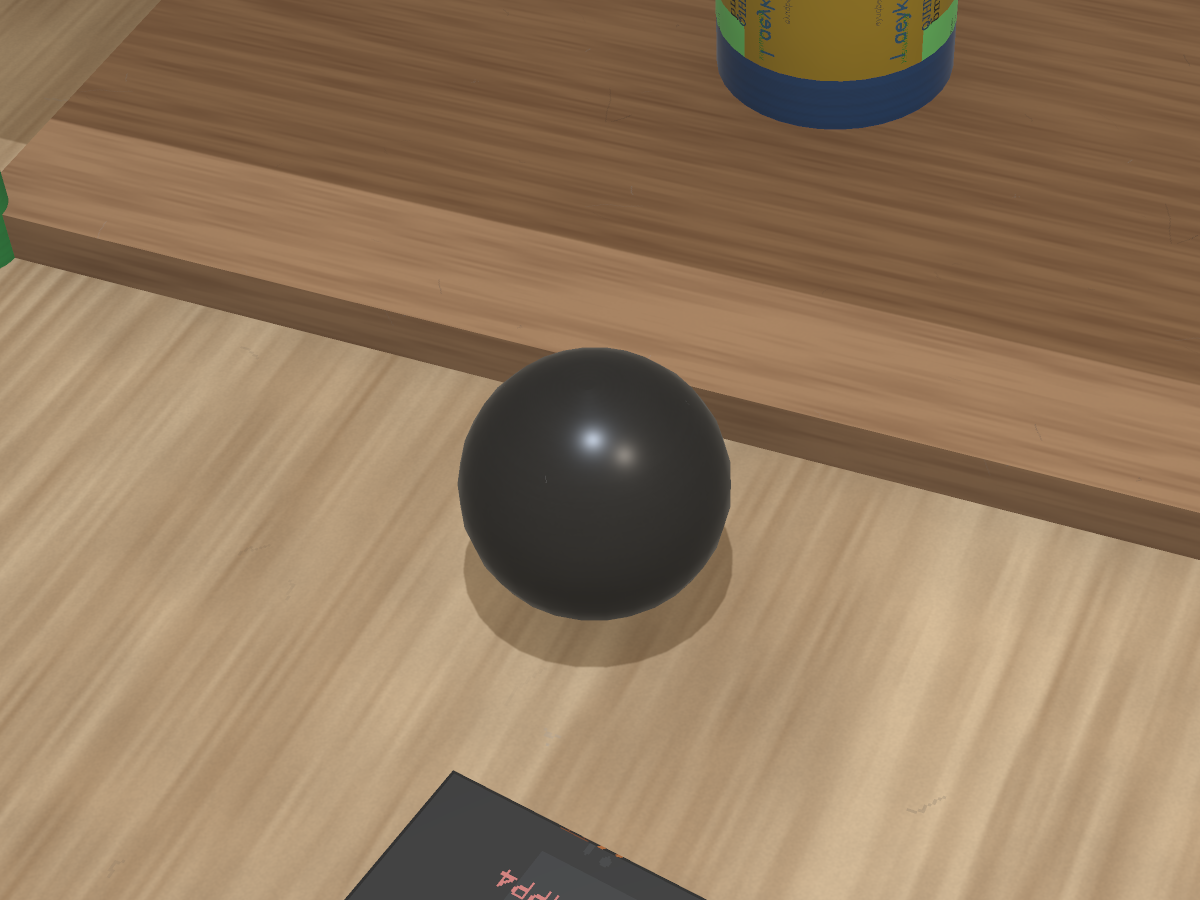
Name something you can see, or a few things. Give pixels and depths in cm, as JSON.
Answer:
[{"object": "ball", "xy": [594, 484], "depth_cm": 45.5}]

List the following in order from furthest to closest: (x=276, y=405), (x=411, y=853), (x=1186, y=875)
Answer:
(x=276, y=405), (x=1186, y=875), (x=411, y=853)

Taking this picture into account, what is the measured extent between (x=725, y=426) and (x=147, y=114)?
0.185 metres

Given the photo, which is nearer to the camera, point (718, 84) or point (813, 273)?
point (813, 273)

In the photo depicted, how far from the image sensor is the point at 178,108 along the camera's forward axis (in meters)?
0.608

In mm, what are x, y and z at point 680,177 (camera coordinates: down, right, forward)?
(-68, 20, 577)

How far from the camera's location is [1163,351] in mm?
524

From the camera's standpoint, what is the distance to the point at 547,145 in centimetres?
58.9

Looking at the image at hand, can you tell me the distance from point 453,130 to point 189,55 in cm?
8.2

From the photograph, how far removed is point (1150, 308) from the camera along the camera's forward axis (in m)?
0.535

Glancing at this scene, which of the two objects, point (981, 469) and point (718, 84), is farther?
point (718, 84)

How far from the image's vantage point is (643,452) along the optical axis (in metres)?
0.458

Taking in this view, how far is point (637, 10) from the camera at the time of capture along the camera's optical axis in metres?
0.629

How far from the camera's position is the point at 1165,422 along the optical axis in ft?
1.668

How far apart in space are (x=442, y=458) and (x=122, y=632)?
8.3 centimetres

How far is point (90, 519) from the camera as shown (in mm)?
523

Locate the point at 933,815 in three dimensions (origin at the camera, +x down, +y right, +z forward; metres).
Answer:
(0.071, 0.065, 0.455)

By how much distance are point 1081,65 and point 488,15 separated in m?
0.158
